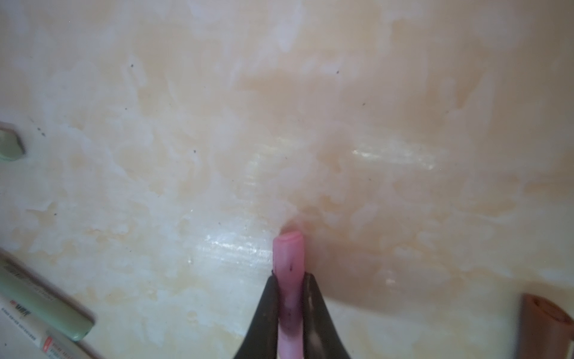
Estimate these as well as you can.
What distance is the pink cap at [288, 254] from the camera at?
A: 0.091 meters B: 0.144 meters C: 0.058 meters
Answer:
A
Can you tell me whether point [449, 114] or point [101, 18] is closer to the camera?
A: point [449, 114] B: point [101, 18]
Answer:
A
From where this photo was taken, how far away is point [445, 267]?
A: 0.150 meters B: 0.030 meters C: 0.051 meters D: 0.087 meters
Answer:
D
What's the distance to point [357, 137] from the camera position?
A: 0.170 meters B: 0.086 meters
Answer:
B
Quick check: how far is the pink cap at [288, 254] from point [465, 301]?
A: 0.153 meters B: 0.294 meters C: 0.080 meters
Answer:
C
Are the camera and point [465, 301] separated by more than 0.04 meters?
A: Yes B: No
Answer:
A
Point [286, 299] — depth?
A: 0.087 meters B: 0.311 meters C: 0.133 meters D: 0.203 meters
Answer:
A
